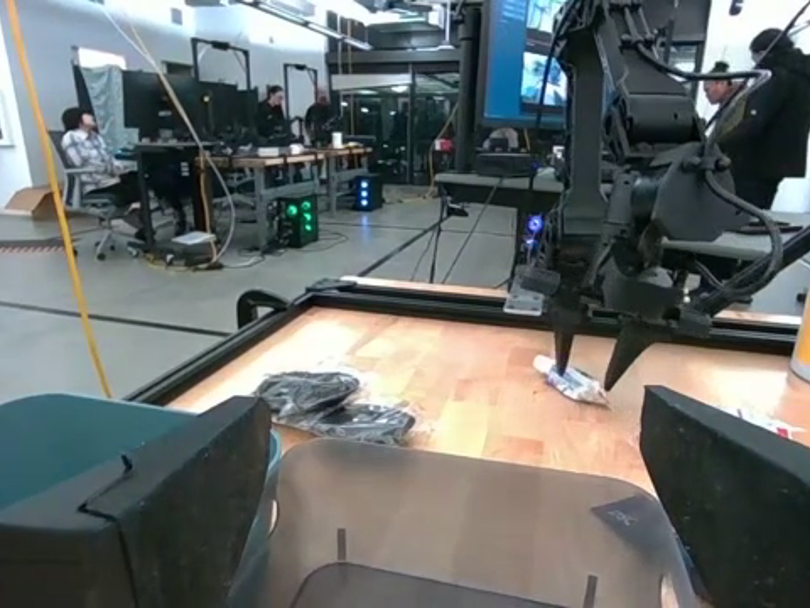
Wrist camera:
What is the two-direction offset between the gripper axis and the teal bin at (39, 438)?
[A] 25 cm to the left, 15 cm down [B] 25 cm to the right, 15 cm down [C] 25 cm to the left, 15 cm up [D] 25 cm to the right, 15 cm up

[A] 25 cm to the left, 15 cm down

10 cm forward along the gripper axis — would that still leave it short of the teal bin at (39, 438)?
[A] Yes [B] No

[A] Yes

